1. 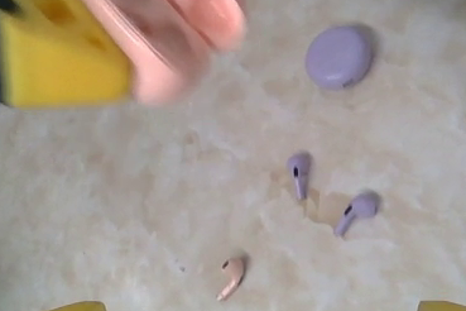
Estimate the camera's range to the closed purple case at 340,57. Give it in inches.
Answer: around 14.2 in
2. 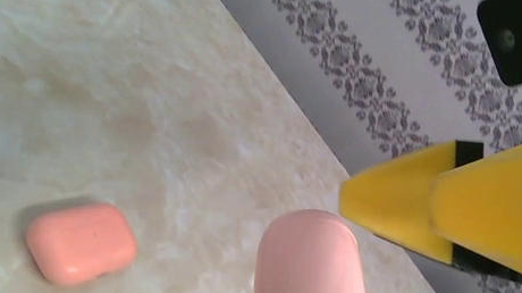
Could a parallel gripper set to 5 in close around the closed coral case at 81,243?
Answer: yes
